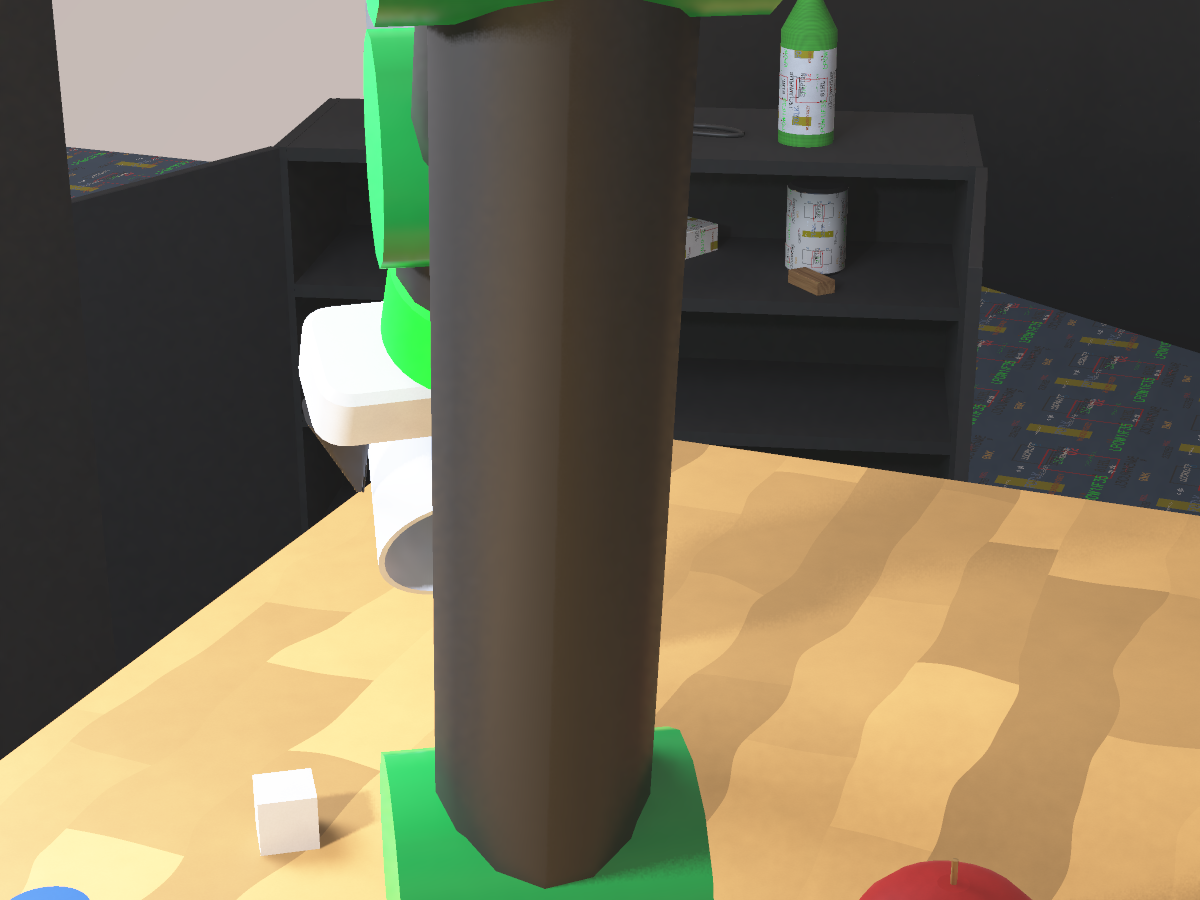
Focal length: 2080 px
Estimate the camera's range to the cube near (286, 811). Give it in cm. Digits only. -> 92.9
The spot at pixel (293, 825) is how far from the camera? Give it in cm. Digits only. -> 93.2
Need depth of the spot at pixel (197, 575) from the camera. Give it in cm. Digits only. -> 251.5
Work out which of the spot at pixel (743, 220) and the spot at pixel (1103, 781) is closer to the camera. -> spot at pixel (1103, 781)
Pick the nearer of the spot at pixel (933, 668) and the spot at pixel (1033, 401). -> spot at pixel (933, 668)
